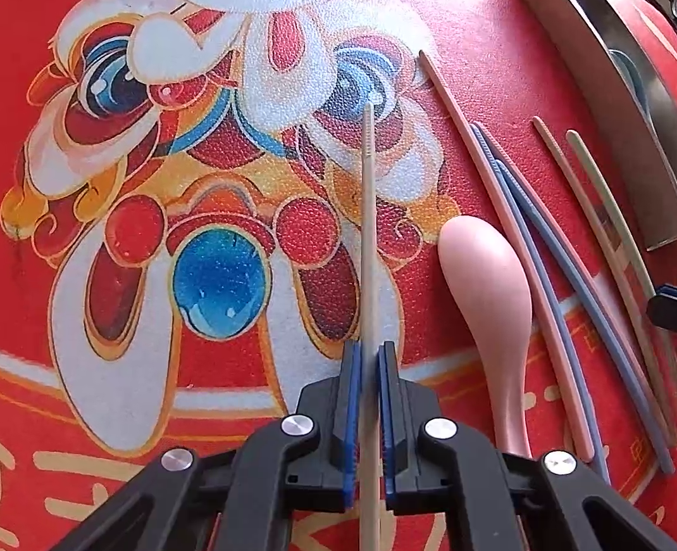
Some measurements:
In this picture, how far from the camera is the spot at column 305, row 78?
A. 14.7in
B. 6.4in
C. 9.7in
B
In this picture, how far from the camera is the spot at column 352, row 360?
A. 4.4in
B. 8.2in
A
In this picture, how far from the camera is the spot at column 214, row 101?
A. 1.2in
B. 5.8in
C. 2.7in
B
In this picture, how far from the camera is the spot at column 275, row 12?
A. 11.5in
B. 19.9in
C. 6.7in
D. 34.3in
C
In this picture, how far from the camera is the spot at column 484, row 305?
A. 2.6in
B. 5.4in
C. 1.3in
B
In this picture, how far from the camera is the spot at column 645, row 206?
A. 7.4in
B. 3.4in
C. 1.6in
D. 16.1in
A
